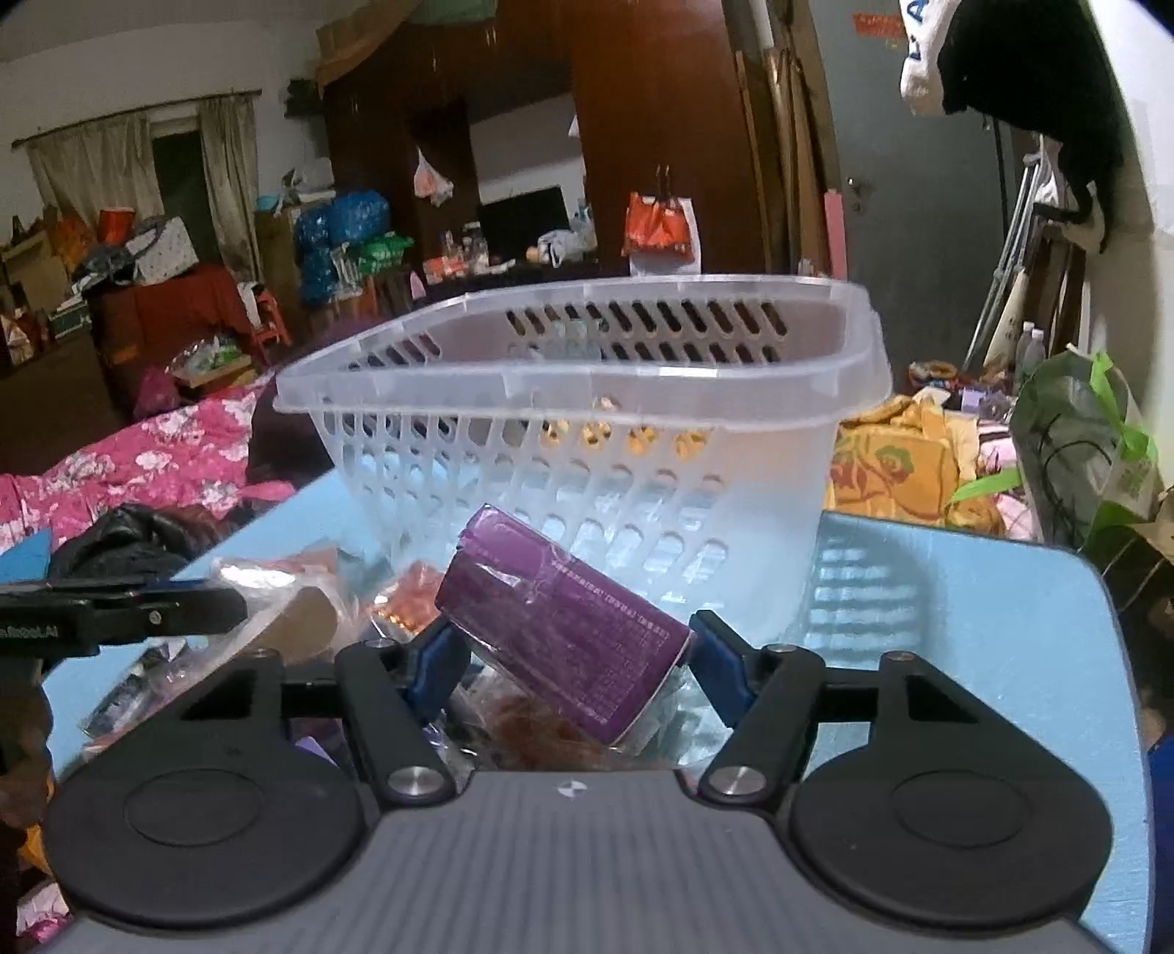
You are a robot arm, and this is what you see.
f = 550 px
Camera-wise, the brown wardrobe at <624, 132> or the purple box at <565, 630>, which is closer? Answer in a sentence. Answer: Looking at the brown wardrobe at <624, 132> and the purple box at <565, 630>, the camera sits closer to the purple box.
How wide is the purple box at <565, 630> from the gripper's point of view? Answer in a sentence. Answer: The true width of the purple box at <565, 630> is 31 millimetres.
